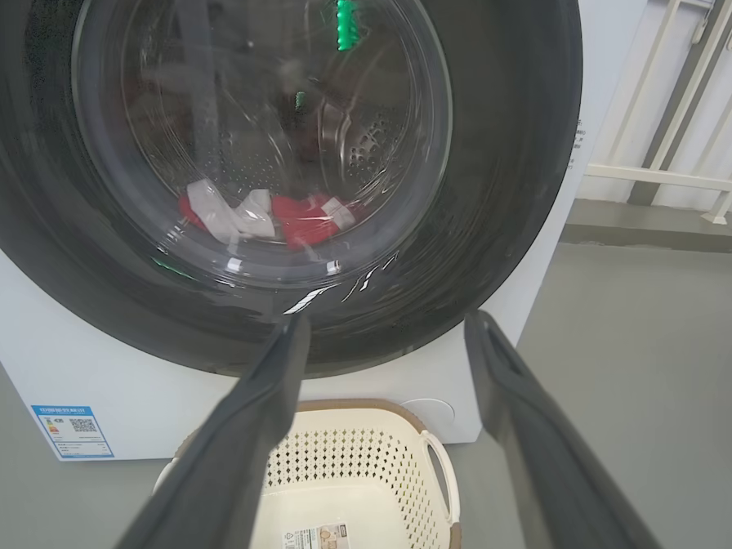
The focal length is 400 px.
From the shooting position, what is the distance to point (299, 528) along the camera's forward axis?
20.26 inches

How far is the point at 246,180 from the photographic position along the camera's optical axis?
0.453 meters

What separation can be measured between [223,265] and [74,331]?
0.574ft

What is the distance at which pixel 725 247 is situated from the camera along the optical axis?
4.284 ft

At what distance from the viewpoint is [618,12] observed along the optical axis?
30.2 centimetres

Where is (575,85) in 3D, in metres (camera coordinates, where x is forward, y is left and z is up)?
(0.293, -0.163, 0.147)

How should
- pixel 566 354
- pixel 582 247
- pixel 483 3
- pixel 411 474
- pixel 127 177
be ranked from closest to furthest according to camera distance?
pixel 483 3
pixel 127 177
pixel 411 474
pixel 566 354
pixel 582 247

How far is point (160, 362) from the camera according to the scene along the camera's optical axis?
0.459 m

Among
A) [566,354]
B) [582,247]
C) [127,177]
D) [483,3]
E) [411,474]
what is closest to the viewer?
[483,3]

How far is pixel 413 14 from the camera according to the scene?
30.5 centimetres

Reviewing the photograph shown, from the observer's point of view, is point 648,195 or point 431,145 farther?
point 648,195

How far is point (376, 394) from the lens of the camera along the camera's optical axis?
1.744 feet

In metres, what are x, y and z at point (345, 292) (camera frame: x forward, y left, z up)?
(0.402, 0.022, -0.020)

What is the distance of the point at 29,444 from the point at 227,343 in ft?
1.434

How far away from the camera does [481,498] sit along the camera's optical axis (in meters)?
0.573

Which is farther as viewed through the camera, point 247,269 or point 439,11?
point 247,269

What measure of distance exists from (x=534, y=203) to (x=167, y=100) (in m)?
0.354

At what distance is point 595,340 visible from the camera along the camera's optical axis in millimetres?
897

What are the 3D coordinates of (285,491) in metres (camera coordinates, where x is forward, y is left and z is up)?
(0.551, 0.110, -0.297)

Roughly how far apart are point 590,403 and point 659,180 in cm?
109.3

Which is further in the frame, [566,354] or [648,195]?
[648,195]

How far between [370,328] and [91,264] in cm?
26.0

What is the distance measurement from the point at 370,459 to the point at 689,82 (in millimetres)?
1493
